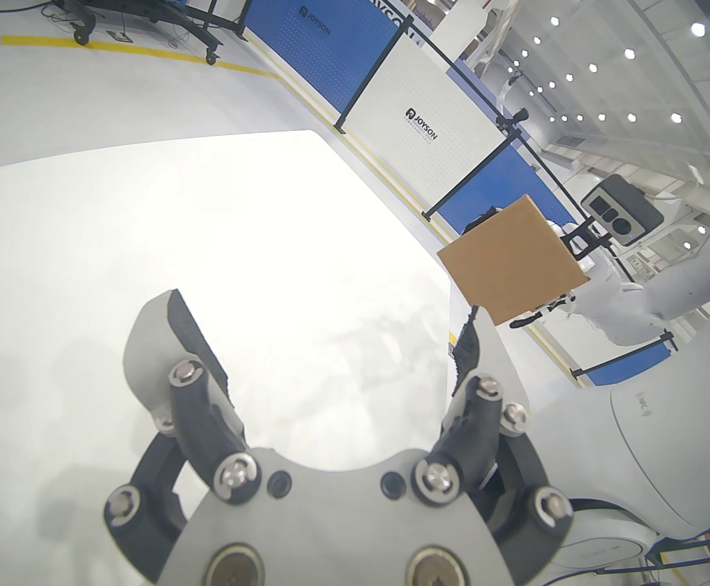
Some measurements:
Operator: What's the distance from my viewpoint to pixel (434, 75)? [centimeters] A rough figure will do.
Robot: 232 centimeters
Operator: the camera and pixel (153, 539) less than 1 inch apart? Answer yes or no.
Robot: no
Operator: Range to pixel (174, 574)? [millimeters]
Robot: 43 millimeters
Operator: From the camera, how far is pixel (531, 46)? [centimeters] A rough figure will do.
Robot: 450 centimeters
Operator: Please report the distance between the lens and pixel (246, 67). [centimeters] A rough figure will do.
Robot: 239 centimeters
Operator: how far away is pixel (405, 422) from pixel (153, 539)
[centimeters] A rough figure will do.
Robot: 36 centimeters
